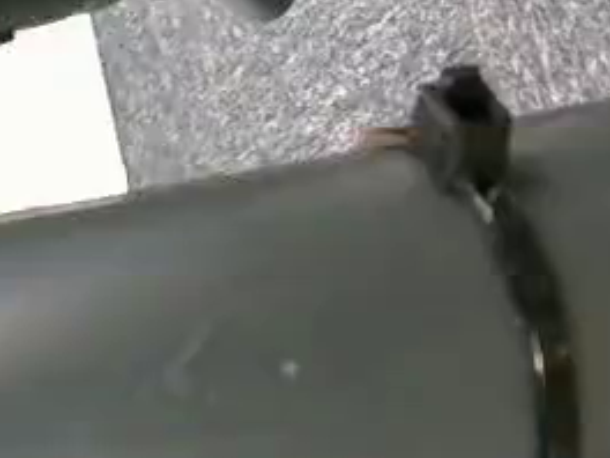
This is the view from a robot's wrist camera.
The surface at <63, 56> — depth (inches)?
50.8

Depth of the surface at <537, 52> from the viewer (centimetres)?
72.5

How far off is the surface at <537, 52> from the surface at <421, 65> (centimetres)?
12.7

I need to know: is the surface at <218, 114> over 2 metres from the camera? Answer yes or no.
no

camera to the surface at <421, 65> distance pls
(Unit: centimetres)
82.7

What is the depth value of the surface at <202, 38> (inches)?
42.7

